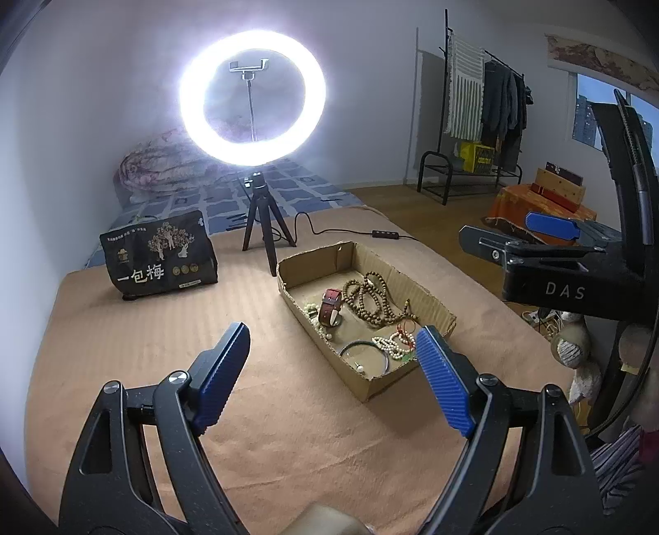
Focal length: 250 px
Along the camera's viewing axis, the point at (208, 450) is 0.204 meters out.
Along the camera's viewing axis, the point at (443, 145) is 2.100 meters out.
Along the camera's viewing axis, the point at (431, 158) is 2.016 meters out.
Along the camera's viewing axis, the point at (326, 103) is 1.562 meters out.
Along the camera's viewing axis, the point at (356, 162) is 1.936 meters out.
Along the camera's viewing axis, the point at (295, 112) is 0.393 meters out.
